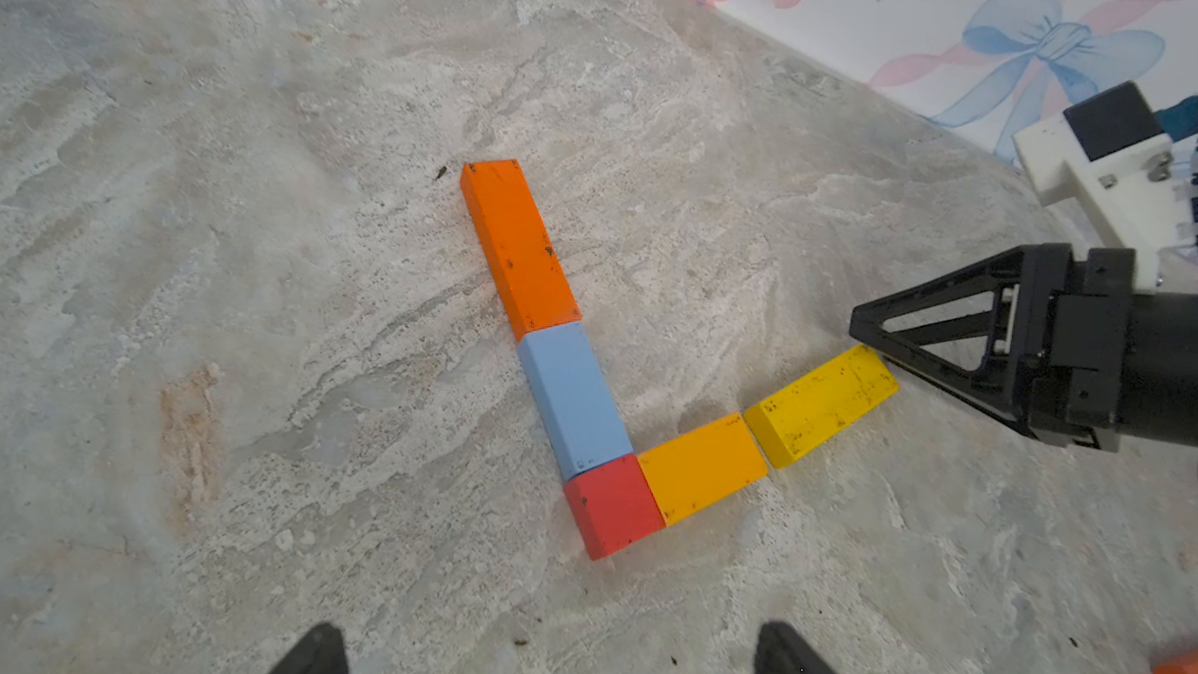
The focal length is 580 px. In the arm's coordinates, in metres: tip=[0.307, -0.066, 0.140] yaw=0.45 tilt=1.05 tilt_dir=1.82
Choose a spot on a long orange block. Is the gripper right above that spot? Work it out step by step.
Long orange block: pixel (535, 292)
Spot straight below the gripper: (433, 670)
Gap right in the image: about 0.028 m
Gap up in the image: about 0.139 m
Image right, in the arm's axes = (cos(yaw), sin(yaw)) = (cos(0.45), sin(0.45)) = (0.900, 0.435)
Image up, in the arm's axes = (-sin(yaw), cos(yaw)) = (-0.435, 0.900)
Move = gap right * image right + gap up * image up = 0.028 * (0.900, 0.435) + 0.139 * (-0.435, 0.900) = (-0.035, 0.137) m
New position = tip + move = (0.307, -0.066) + (-0.035, 0.137) = (0.272, 0.071) m
Distance to move = sqrt((-0.035)^2 + 0.137^2) = 0.141 m
Lined up (within 0.02 m)? 0.141 >= 0.02, so no
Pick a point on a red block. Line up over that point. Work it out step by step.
Red block: pixel (609, 495)
Spot straight below the gripper: (433, 670)
Gap right in the image: about 0.062 m
Gap up in the image: about 0.057 m
Image right, in the arm's axes = (cos(yaw), sin(yaw)) = (cos(0.45), sin(0.45)) = (0.900, 0.435)
Image up, in the arm's axes = (-sin(yaw), cos(yaw)) = (-0.435, 0.900)
Move = gap right * image right + gap up * image up = 0.062 * (0.900, 0.435) + 0.057 * (-0.435, 0.900) = (0.031, 0.078) m
New position = tip + move = (0.307, -0.066) + (0.031, 0.078) = (0.338, 0.012) m
Distance to move = sqrt(0.031^2 + 0.078^2) = 0.084 m
Lined up already (within 0.02 m)? 0.084 >= 0.02, so no
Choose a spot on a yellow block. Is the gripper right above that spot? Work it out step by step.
Yellow block: pixel (848, 386)
Spot straight below the gripper: (433, 670)
Gap right in the image: about 0.197 m
Gap up in the image: about 0.120 m
Image right, in the arm's axes = (cos(yaw), sin(yaw)) = (cos(0.45), sin(0.45)) = (0.900, 0.435)
Image up, in the arm's axes = (-sin(yaw), cos(yaw)) = (-0.435, 0.900)
Move = gap right * image right + gap up * image up = 0.197 * (0.900, 0.435) + 0.120 * (-0.435, 0.900) = (0.125, 0.194) m
New position = tip + move = (0.307, -0.066) + (0.125, 0.194) = (0.432, 0.128) m
Distance to move = sqrt(0.125^2 + 0.194^2) = 0.231 m
Lined up (within 0.02 m)? 0.231 >= 0.02, so no
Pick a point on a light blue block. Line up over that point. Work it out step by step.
Light blue block: pixel (563, 372)
Spot straight below the gripper: (433, 670)
Gap right in the image: about 0.042 m
Gap up in the image: about 0.104 m
Image right, in the arm's axes = (cos(yaw), sin(yaw)) = (cos(0.45), sin(0.45)) = (0.900, 0.435)
Image up, in the arm's axes = (-sin(yaw), cos(yaw)) = (-0.435, 0.900)
Move = gap right * image right + gap up * image up = 0.042 * (0.900, 0.435) + 0.104 * (-0.435, 0.900) = (-0.007, 0.112) m
New position = tip + move = (0.307, -0.066) + (-0.007, 0.112) = (0.300, 0.046) m
Distance to move = sqrt((-0.007)^2 + 0.112^2) = 0.112 m
Lined up already (within 0.02 m)? 0.112 >= 0.02, so no
